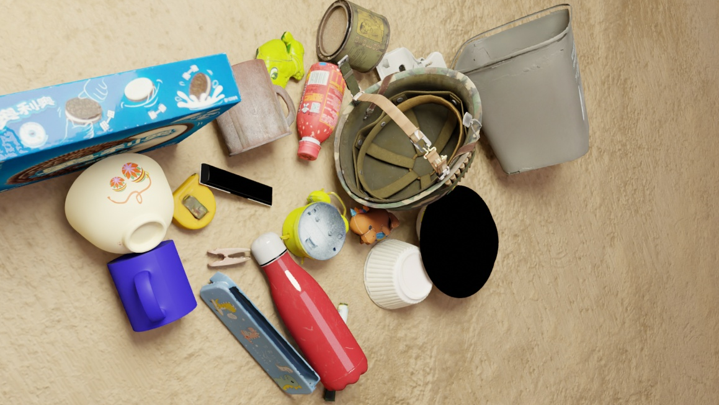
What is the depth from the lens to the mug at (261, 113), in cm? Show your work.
Opposite edges: (235, 64), (267, 143)
Physical size parallel to the image plane ≈ 11.3 cm
Size in the image = √((267 − 235)² + (143 − 64)²) = 85 px
Focal length ≈ 570 px
Depth = focal length × physical size ÷ size in the image = 570 × 11.3 ÷ 85 = 75.8 cm
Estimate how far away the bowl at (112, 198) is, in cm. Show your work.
Opposite edges: (64, 203), (174, 203)
Physical size parallel to the image plane ≈ 12.2 cm
Size in the image = 174 − 64 = 110 px
Depth = focal length × physical size ÷ size in the image = 570 × 12.2 ÷ 110 = 63.2 cm
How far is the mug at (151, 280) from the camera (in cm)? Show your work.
Opposite edges: (133, 253), (161, 326)
Physical size parallel to the image plane ≈ 9.0 cm
Size in the image = √((161 − 133)² + (326 − 253)²) = 78 px
Depth = focal length × physical size ÷ size in the image = 570 × 9.0 ÷ 78 = 65.8 cm
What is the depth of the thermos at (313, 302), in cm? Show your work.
Opposite edges: (258, 236), (352, 384)
Physical size parallel to the image plane ≈ 24.4 cm
Size in the image = √((352 − 258)² + (384 − 236)²) = 175 px
Depth = focal length × physical size ÷ size in the image = 570 × 24.4 ÷ 175 = 79.5 cm
